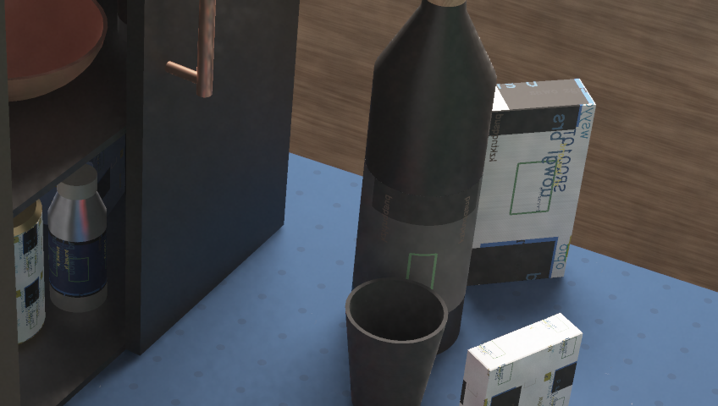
The camera sees the cup at [392, 360] at a depth of 1.3 metres.
The distance between the camera and the box at [531, 181] comes out to 1.4 metres.
In this image, the depth of the bottle at [78, 244] is roughly 1.4 metres.
The distance from the camera to the spot at [63, 123] is 1.2 metres.
The distance from the camera to the spot at [560, 320] is 1.3 metres.
The distance between the lens and the spot at [72, 211] is 1.3 metres.
The spot at [108, 222] lies at roughly 1.5 metres from the camera.
